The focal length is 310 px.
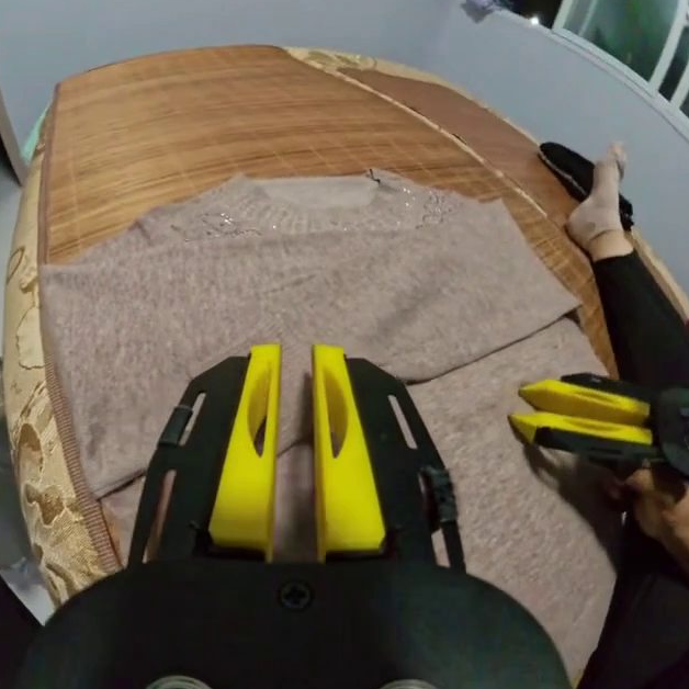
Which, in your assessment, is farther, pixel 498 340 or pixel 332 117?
pixel 332 117

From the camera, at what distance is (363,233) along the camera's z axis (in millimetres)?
359

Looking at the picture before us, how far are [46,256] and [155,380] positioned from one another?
225 millimetres

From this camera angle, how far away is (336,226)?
35.8 cm

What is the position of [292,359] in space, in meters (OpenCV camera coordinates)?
(-0.042, 0.012, 0.249)

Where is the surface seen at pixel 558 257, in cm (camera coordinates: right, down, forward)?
(41.6, -16.5, 51.2)

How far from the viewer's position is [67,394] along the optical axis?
0.535 feet

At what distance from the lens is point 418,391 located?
0.28 meters

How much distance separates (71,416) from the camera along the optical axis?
0.526 ft

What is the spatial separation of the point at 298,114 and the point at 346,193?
1.030 ft

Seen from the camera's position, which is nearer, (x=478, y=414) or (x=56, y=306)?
(x=56, y=306)

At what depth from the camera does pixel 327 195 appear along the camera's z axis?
0.39 metres

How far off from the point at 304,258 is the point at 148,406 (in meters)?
0.21

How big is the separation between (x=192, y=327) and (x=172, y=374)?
0.147ft

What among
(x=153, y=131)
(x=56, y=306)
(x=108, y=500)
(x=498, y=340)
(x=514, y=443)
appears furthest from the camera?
(x=153, y=131)

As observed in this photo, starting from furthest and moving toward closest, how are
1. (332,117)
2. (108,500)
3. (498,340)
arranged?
(332,117), (498,340), (108,500)

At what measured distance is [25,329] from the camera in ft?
0.63

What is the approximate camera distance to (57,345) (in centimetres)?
17.8

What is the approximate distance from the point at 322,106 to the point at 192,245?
1.850 feet

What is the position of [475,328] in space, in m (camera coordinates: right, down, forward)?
(0.146, -0.018, 0.332)

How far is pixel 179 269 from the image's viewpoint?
0.840ft

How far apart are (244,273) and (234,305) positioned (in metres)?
0.04

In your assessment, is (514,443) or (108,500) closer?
(108,500)
